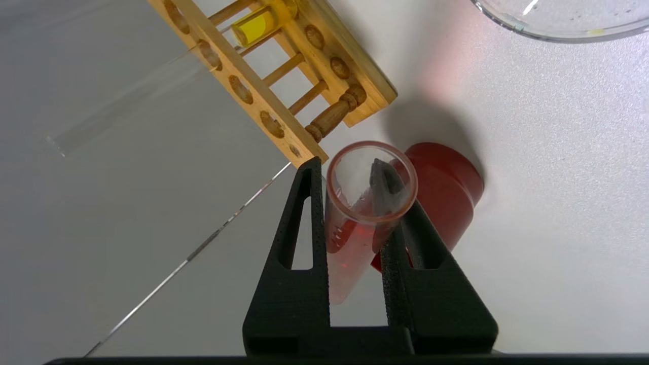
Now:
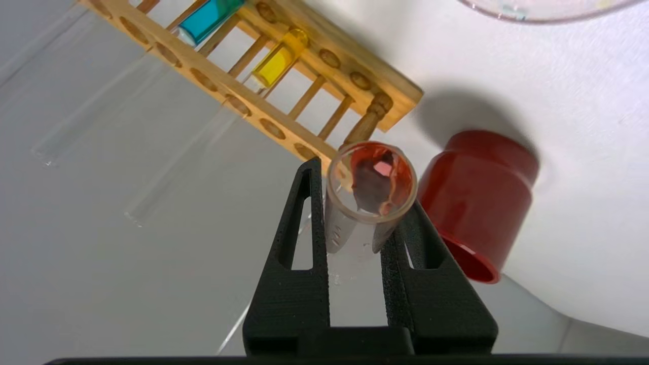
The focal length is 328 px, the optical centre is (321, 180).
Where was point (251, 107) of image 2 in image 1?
[224, 60]
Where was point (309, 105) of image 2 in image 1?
[278, 85]
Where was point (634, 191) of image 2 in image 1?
[555, 227]
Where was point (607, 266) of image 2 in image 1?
[514, 294]
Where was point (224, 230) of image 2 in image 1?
[157, 195]
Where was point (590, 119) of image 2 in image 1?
[539, 153]
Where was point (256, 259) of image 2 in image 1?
[185, 232]
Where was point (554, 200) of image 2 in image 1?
[487, 225]
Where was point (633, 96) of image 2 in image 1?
[579, 138]
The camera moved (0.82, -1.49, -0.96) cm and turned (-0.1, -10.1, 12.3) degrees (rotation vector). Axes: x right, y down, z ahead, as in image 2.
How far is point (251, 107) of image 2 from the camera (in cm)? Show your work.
Same point in image 1: (224, 60)
Lens distortion: small
Without the rotation = (224, 60) rotated by (0.1, 10.1, -12.3) degrees = (262, 81)
Shift in y = 81 - 107 = -26 px
Pixels from centre = 81 - 180 = -99 px
Depth = (focal length × move down - pixels from centre × move ahead) / shift = (328 × (-1.49) - (-99) × (-0.96)) / (-26) = (-488.72 - 95.04) / (-26) = -583.76 / (-26) = 22.5 cm
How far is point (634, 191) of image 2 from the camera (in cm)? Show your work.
Same point in image 1: (555, 227)
Lens distortion: small
Without the rotation = (555, 227) rotated by (0.1, 10.1, -12.3) degrees = (661, 168)
Shift in x = 661 - 634 = 27 px
Pixels from centre = 661 - 321 = 340 px
Depth = (focal length × move right - pixels from centre × move ahead) / shift = (328 × 0.82 - 340 × (-0.96)) / 27 = (268.96 - (-326.4)) / 27 = 595.36 / 27 = 22.1 cm
